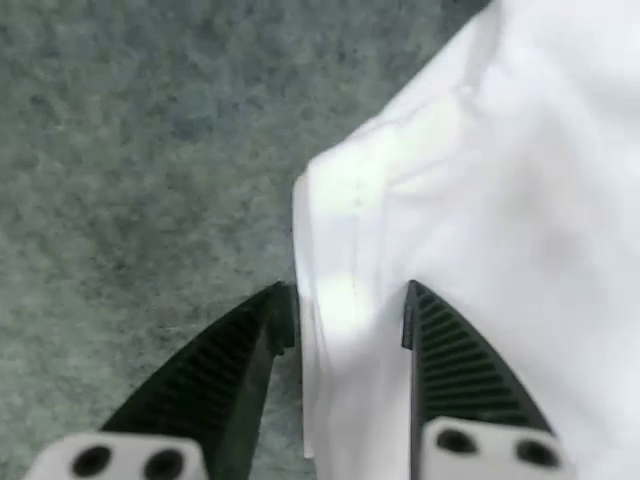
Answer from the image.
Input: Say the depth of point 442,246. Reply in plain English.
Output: Roughly 5.0 in from the viewpoint.
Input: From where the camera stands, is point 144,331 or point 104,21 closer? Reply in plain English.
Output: Point 104,21 is nearer the lens.
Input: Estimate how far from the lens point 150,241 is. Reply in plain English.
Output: Close to 4.6 in.
